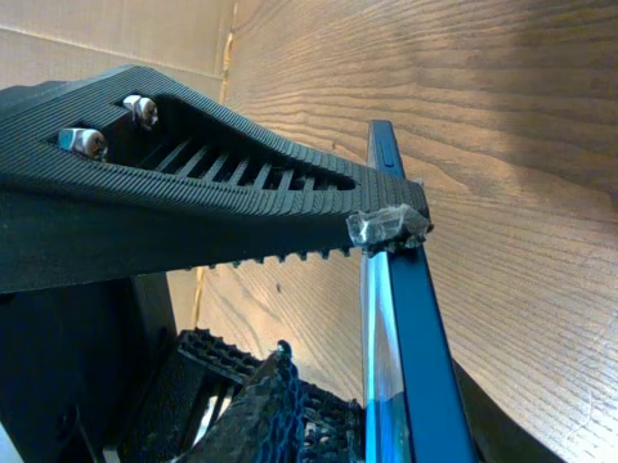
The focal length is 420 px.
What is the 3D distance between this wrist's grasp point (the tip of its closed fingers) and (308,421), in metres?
0.048

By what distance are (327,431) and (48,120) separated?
0.112 meters

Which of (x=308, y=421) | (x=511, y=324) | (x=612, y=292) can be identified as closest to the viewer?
(x=308, y=421)

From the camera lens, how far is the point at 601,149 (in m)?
0.167

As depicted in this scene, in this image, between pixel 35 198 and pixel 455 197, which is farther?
pixel 455 197

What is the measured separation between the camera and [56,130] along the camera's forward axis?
0.070 metres

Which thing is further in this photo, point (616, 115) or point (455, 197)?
point (455, 197)

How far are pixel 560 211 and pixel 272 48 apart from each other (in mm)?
495

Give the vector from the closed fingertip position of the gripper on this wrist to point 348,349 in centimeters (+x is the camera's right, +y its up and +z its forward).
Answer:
(2.6, -6.3, 24.9)

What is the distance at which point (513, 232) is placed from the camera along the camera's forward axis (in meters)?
0.205

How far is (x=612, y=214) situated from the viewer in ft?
0.530

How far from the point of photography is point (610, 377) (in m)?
0.158

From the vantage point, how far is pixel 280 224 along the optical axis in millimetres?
71

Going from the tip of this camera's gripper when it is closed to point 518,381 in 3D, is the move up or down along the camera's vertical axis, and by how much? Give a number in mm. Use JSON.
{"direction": "down", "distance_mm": 39}

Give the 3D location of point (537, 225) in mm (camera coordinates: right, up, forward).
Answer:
(110, 3, 193)

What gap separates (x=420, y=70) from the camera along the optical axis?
0.282 m

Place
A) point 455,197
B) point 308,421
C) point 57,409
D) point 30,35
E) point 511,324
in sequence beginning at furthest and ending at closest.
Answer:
1. point 30,35
2. point 455,197
3. point 511,324
4. point 308,421
5. point 57,409

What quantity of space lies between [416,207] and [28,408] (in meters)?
0.086

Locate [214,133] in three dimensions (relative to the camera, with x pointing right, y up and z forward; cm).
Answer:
(-2.1, 2.2, 9.4)

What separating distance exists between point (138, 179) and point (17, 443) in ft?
0.196

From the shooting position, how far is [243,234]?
70 millimetres

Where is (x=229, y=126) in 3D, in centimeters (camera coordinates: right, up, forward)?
(-1.7, 2.3, 9.2)

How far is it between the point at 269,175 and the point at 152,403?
94 millimetres

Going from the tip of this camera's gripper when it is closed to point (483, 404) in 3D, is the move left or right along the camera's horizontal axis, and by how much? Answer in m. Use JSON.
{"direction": "right", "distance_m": 0.020}

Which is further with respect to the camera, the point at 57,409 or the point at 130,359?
the point at 130,359

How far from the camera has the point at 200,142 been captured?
0.096 m

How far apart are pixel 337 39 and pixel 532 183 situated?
0.891ft
